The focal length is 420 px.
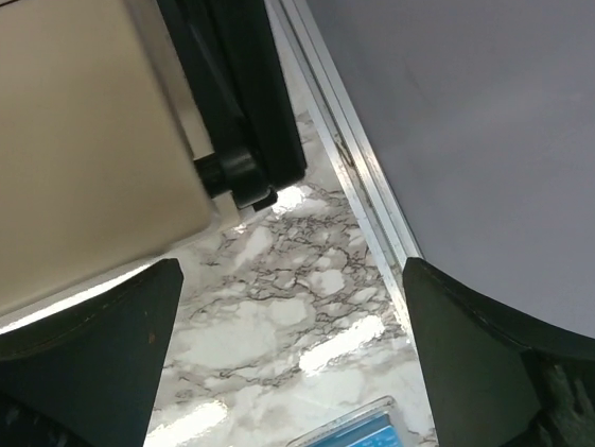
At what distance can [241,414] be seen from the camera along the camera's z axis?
356mm

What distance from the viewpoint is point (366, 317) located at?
36.6 cm

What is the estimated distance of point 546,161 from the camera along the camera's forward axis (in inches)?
8.17

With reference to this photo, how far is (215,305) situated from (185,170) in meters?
0.249

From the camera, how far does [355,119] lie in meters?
0.374

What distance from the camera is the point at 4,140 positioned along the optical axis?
4.51 inches

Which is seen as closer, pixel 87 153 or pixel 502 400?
pixel 502 400

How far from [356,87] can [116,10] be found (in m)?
0.282

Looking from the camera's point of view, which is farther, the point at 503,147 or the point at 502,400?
the point at 503,147

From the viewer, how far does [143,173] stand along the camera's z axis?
4.68 inches

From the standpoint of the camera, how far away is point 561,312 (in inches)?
9.62

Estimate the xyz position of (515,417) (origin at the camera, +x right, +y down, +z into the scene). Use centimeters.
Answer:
(3.8, 3.4, 7.1)

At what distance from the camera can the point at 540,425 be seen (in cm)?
6.5

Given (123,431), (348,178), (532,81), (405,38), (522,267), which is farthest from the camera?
(348,178)

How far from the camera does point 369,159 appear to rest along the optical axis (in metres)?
0.371

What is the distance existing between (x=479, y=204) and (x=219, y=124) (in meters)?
0.210

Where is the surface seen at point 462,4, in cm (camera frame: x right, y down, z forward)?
(9.1, -12.1, 22.3)

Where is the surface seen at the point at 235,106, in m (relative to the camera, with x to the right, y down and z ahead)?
(-0.018, -0.035, 0.123)

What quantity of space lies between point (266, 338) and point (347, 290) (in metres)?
0.080

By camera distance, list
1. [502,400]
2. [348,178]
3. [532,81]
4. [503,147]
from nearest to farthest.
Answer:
[502,400]
[532,81]
[503,147]
[348,178]

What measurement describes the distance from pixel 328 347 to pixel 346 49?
260 millimetres

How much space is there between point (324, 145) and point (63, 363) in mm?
307

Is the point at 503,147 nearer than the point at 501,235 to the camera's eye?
Yes
